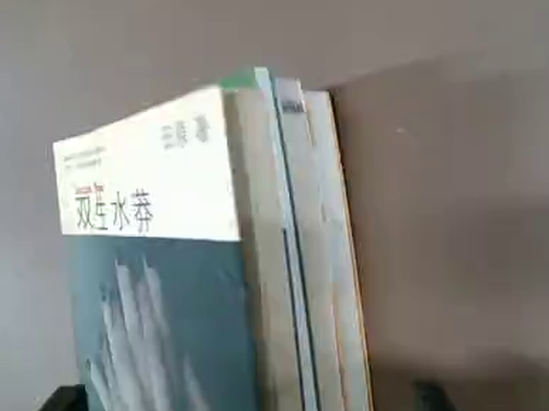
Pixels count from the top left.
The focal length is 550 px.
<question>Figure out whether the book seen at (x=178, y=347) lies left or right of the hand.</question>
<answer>To line up with the book seen at (x=178, y=347), the gripper must shift left.</answer>
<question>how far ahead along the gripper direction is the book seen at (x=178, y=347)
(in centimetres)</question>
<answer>Projected onto the approach axis, the distance from the fingertips to the book seen at (x=178, y=347) comes to 5.9 centimetres.</answer>
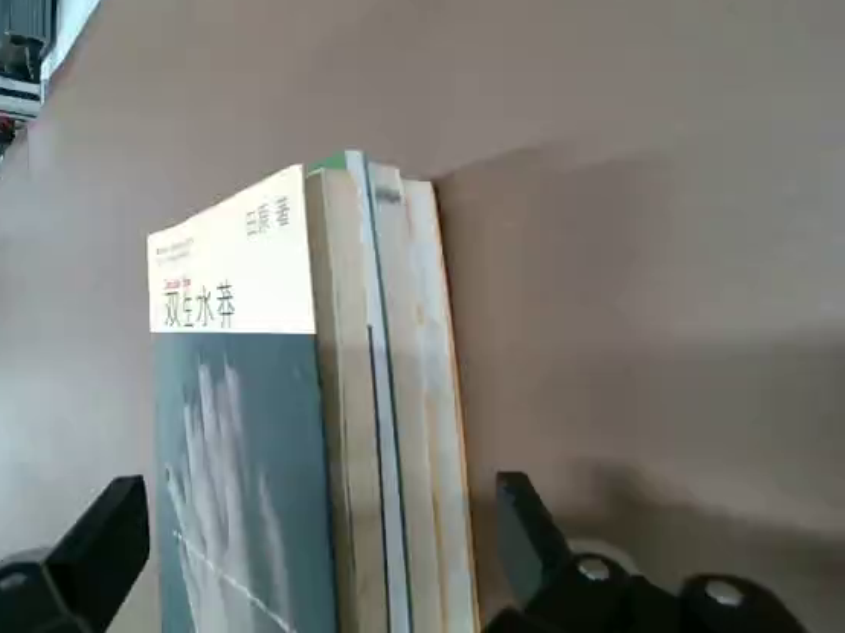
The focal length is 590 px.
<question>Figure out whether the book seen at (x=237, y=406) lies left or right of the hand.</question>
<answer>To line up with the book seen at (x=237, y=406), the gripper must shift left.</answer>
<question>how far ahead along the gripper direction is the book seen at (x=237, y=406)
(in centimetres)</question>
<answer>Projected onto the approach axis, the distance from the fingertips to the book seen at (x=237, y=406) comes to 6.5 centimetres.</answer>
